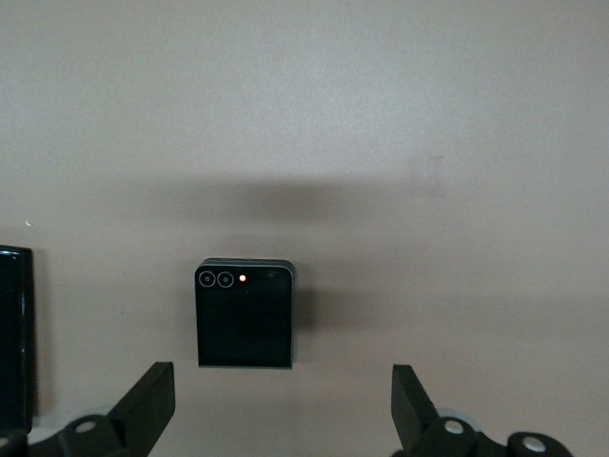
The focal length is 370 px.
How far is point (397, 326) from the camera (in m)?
0.285
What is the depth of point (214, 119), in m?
0.254
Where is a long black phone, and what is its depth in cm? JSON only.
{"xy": [13, 334], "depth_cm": 27.9}
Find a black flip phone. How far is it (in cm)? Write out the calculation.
Position in the image: (245, 314)
Endpoints: (196, 313), (294, 313)
Apparent size = 294 - 196 = 98 px
True size ≈ 7.1 cm
Distance = focal length · true size / apparent size = 370 · 7.1 / 98 = 26.8 cm
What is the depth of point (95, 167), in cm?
26.2
